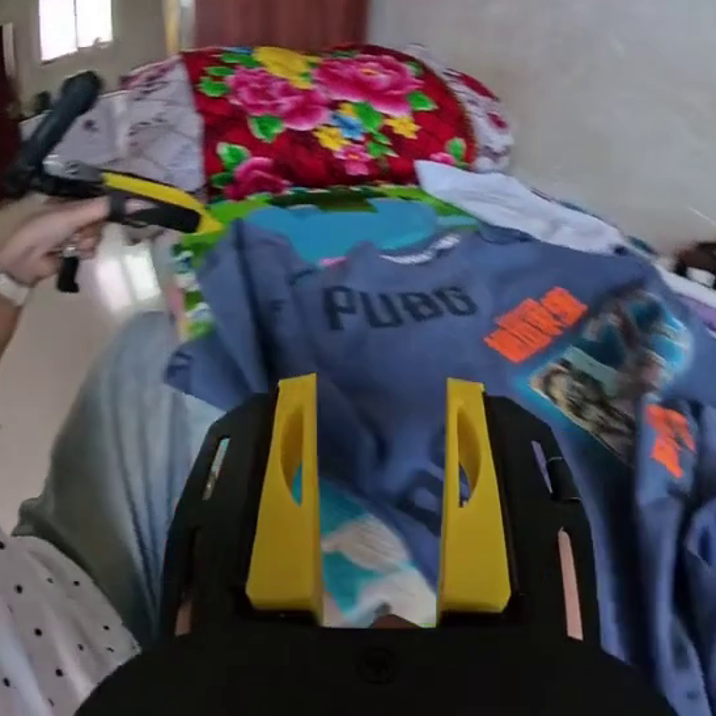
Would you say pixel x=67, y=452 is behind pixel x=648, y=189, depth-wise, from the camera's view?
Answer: no
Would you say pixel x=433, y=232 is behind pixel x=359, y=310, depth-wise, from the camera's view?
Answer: yes
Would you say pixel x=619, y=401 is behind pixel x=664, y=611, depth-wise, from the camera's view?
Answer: yes
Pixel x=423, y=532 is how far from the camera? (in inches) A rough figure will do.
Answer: ~8 in
